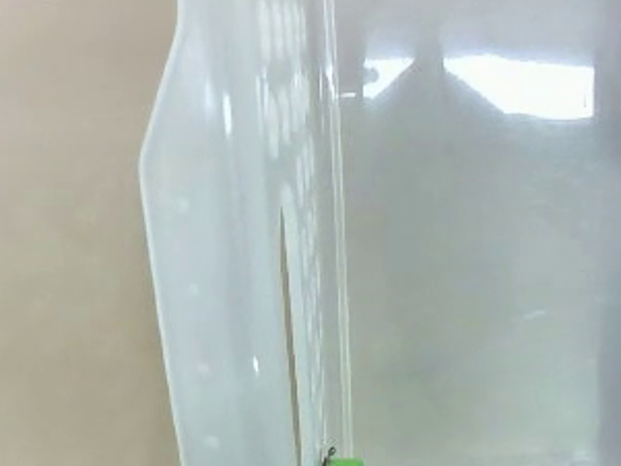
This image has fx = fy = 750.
distance from camera to the spot at (370,267)? No need to be exact.
Answer:
~171 mm
Report the depth value at the spot at (19,97). No need to be exact.
Answer:
~168 mm
What distance is the spot at (331,130) from the camera at? No need to be exact.
Answer:
~163 mm
In this image, which is closer: the spot at (135,450) or the spot at (518,207)?
Answer:
the spot at (518,207)
The spot at (34,289) — depth? No need to be exact.
Answer:
~182 mm
